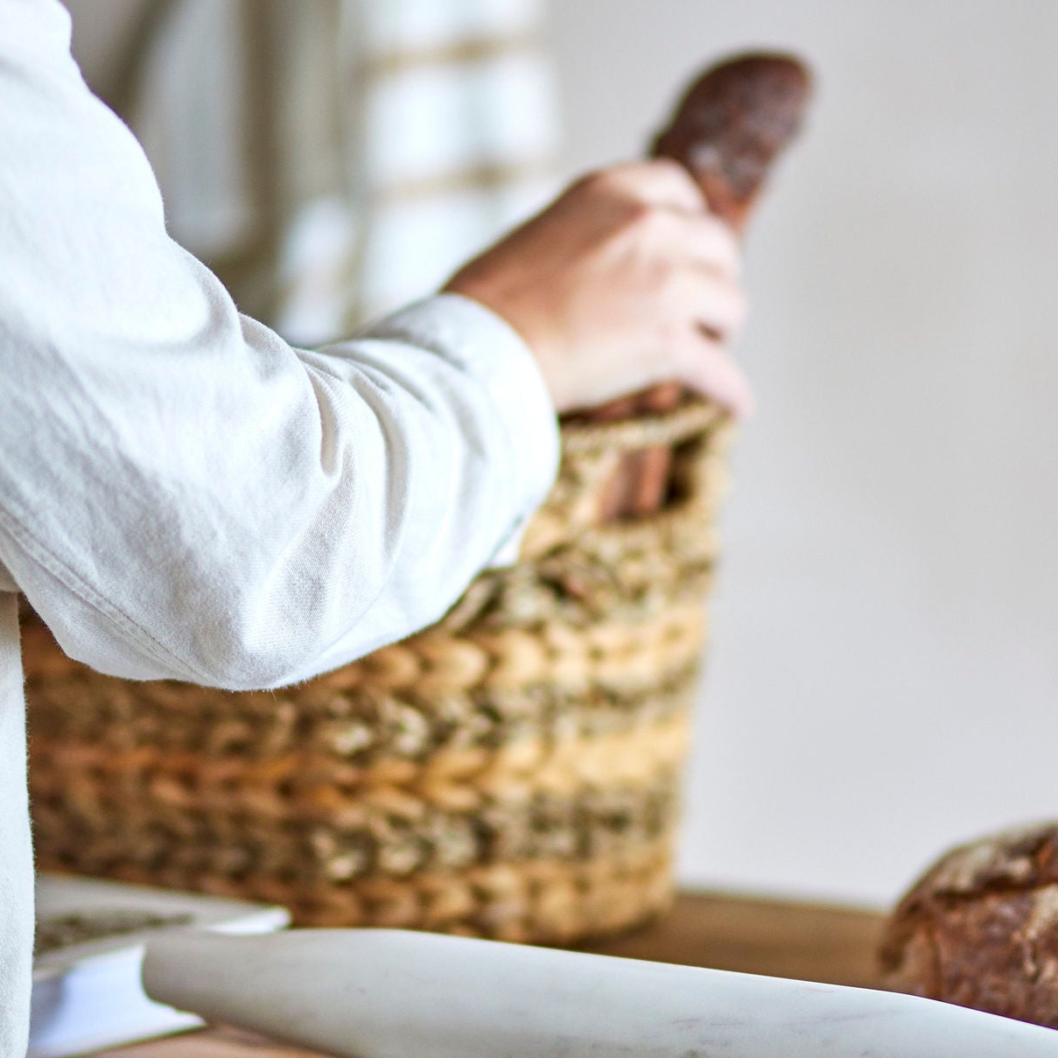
Guess how far the loaf of bread at 728,183 is from the lens. -> about 110.7 cm
How far is the woven basket at 427,738 from me, looking through this camera? -> about 104.4 cm
